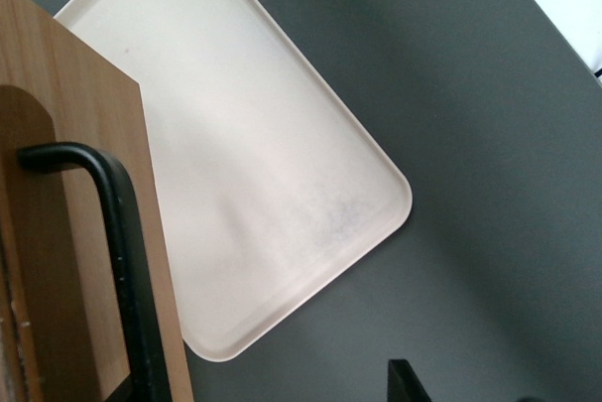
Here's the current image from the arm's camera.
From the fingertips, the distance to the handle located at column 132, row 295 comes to 6.6 cm.
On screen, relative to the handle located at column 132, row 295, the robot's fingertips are lower.
